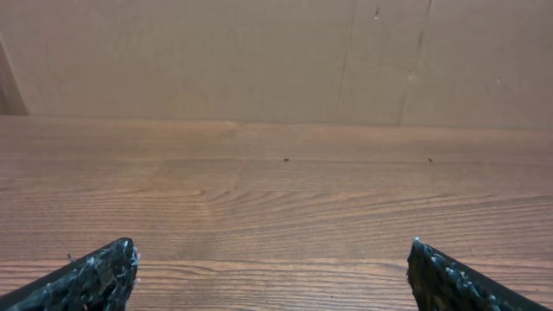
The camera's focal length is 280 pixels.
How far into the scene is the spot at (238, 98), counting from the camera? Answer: 60.3 cm.
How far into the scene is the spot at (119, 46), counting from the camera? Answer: 54.5 cm.
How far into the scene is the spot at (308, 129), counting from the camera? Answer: 59.9 cm.
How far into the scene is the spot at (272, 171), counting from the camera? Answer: 45.1 cm.
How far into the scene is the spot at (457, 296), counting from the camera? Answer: 7.2 cm.
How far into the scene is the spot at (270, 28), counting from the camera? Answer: 54.0 cm.
